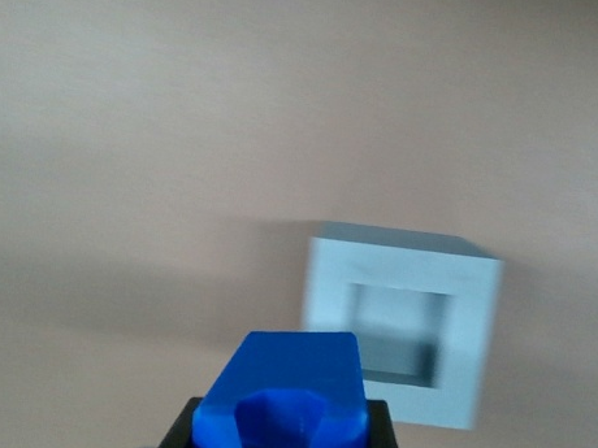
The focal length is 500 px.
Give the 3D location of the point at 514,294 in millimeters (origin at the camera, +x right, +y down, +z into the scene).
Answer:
(140, 46, 317)

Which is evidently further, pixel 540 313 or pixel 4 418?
pixel 4 418

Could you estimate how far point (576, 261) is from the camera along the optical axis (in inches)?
12.30

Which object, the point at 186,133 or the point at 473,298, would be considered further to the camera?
the point at 186,133

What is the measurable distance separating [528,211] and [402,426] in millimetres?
166

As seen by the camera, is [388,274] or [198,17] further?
[198,17]

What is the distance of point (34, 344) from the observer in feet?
1.12

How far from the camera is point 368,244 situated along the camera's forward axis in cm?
24.2

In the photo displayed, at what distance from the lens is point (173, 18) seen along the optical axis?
31.3cm

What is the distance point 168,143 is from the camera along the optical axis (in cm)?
32.1

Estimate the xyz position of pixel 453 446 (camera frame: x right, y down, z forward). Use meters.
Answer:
(0.105, 0.152, 0.331)

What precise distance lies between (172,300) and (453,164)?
0.20 metres

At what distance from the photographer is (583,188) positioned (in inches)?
12.11

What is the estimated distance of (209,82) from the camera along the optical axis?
0.32 metres

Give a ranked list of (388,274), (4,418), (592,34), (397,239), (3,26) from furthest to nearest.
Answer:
(4,418)
(3,26)
(592,34)
(397,239)
(388,274)

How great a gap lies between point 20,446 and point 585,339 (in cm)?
39.2

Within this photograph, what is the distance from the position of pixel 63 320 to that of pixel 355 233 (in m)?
0.21

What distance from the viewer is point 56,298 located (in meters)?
0.34

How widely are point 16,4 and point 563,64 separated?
0.34 meters

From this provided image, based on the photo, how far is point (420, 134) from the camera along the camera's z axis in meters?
0.31

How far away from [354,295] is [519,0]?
207mm

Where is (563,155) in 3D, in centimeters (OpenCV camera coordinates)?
(16.6, -4.3, 30.6)

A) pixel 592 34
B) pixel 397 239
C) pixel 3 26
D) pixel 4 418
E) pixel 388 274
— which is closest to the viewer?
pixel 388 274
